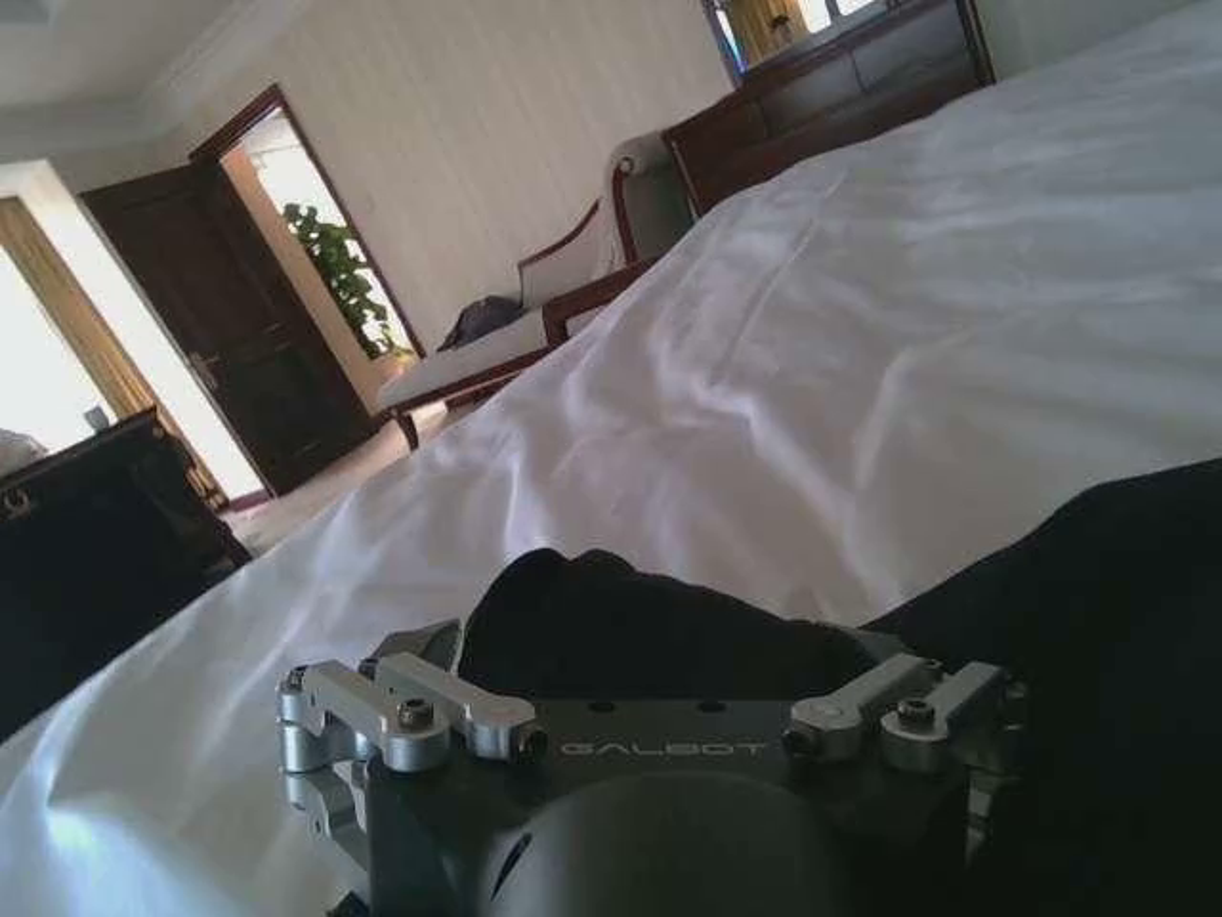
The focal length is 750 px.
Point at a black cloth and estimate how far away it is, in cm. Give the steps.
Position in the image: (489, 314)
Edges: (447, 334), (514, 302)
Apparent span = sqrt((514 - 447)^2 + (334 - 302)^2) = 74 px
Real span: about 41.9 cm
Depth = focal length * real span / apparent span = 750 * 41.9 / 74 = 424.7 cm
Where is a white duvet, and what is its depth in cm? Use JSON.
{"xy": [951, 325], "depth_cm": 40.6}
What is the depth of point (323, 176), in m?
4.292
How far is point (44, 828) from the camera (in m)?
0.311
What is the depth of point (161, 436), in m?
2.896
